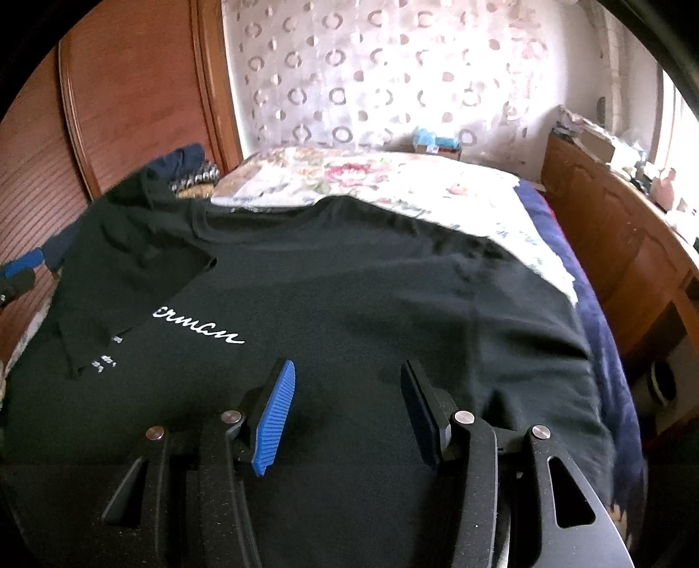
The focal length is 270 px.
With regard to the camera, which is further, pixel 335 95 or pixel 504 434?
pixel 335 95

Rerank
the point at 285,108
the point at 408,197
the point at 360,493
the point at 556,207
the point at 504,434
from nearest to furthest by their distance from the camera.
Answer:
1. the point at 504,434
2. the point at 360,493
3. the point at 408,197
4. the point at 556,207
5. the point at 285,108

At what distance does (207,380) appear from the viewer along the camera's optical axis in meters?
0.146

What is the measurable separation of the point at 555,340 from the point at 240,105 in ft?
7.907

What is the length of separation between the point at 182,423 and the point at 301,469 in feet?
0.256

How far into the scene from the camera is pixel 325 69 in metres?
1.379

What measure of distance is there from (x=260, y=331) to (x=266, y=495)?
104mm

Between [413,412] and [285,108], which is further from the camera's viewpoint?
[285,108]

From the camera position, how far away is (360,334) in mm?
166

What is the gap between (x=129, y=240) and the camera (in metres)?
0.234

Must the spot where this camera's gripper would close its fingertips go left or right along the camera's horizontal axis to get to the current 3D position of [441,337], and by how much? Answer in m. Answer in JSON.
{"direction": "right", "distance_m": 0.055}

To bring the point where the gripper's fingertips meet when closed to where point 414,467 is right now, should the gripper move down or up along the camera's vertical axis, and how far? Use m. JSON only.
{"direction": "down", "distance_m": 0.045}

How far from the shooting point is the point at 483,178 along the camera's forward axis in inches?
39.44

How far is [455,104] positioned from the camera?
54.31 inches

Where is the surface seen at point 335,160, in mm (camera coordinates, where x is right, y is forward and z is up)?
(-64, 1160, 640)

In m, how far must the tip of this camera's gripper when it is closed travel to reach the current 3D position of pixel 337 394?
0.020

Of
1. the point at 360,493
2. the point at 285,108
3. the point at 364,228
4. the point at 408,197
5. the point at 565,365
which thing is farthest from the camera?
the point at 285,108

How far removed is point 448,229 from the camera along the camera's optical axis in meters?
0.241

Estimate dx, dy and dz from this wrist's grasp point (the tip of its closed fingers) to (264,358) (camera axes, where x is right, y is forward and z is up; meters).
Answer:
(-0.053, 0.028, -0.001)

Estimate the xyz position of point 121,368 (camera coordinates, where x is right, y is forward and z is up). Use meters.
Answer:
(-0.176, 0.148, -0.056)

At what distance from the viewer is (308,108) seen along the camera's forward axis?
5.334 ft

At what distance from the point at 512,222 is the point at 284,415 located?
0.915 meters

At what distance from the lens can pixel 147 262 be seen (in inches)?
9.11

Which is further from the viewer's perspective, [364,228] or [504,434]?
[364,228]

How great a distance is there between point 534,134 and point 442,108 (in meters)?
0.698

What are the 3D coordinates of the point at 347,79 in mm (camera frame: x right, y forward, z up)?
(-10, 1416, 1489)

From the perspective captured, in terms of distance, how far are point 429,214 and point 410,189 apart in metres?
0.192
